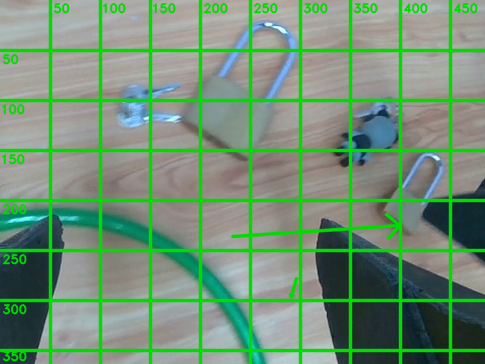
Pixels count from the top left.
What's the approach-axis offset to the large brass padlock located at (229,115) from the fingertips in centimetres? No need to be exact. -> Close to 16 cm.
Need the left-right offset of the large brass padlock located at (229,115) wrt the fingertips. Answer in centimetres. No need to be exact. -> Maybe 3 cm to the right.
